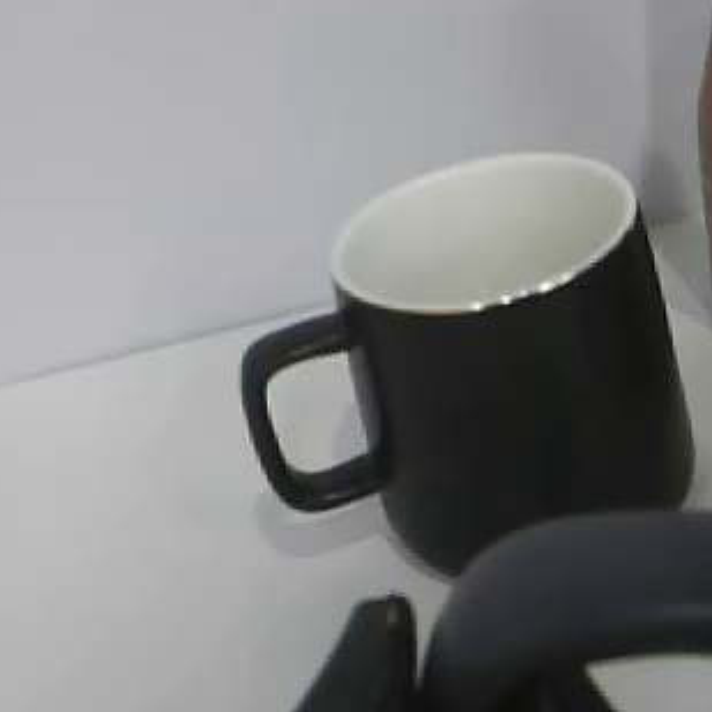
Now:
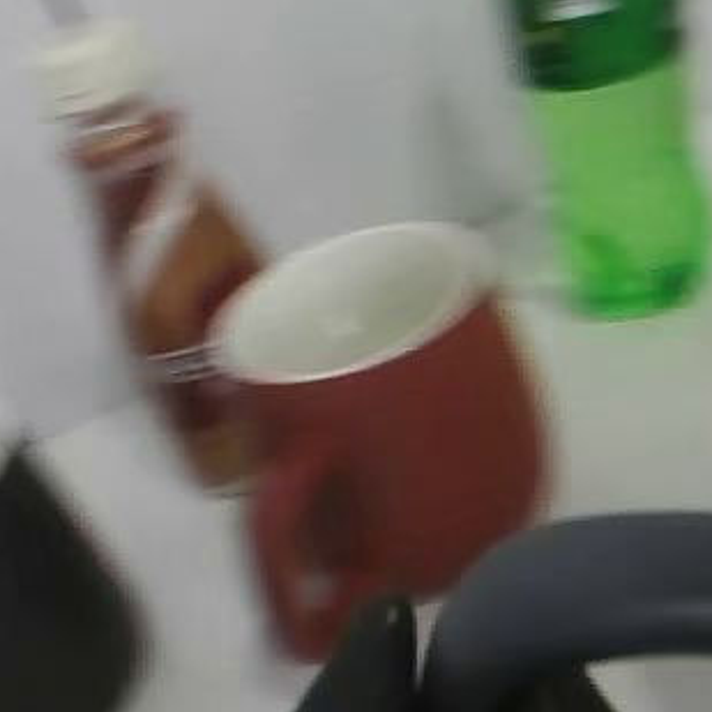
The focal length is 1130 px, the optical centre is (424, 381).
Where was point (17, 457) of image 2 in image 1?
[634, 224]
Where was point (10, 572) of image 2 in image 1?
[609, 341]
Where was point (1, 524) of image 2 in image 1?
[614, 287]
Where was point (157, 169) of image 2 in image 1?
out of view
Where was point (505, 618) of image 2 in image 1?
on the gripper
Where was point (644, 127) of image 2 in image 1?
out of view
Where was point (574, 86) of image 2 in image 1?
out of view
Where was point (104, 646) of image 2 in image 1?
[660, 450]
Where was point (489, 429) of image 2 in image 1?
out of view
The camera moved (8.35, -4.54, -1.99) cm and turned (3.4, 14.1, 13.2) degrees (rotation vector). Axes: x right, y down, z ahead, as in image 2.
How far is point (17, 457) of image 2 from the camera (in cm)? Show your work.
Same point in image 1: (634, 224)
Lens distortion: small
Without the rotation = (634, 224) rotated by (-3.4, -14.1, -13.2) degrees = (322, 282)
Disparity in x = 322 - 17 = 305 px
Pixels from centre = 322 - 424 = -102 px
Depth = (focal length × move right - pixels from centre × move ahead) / disparity = (1130 × 8.35 - (-102) × (-1.99)) / 305 = (9435.5 - 202.98) / 305 = 9232.52 / 305 = 30.3 cm
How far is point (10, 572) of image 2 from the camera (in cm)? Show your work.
Same point in image 1: (609, 341)
Lens distortion: small
Without the rotation = (609, 341) rotated by (-3.4, -14.1, -13.2) degrees = (325, 399)
Disparity in x = 325 - 10 = 315 px
Pixels from centre = 325 - 424 = -99 px
Depth = (focal length × move right - pixels from centre × move ahead) / disparity = (1130 × 8.35 - (-99) × (-1.99)) / 315 = (9435.5 - 197.01) / 315 = 9238.49 / 315 = 29.3 cm
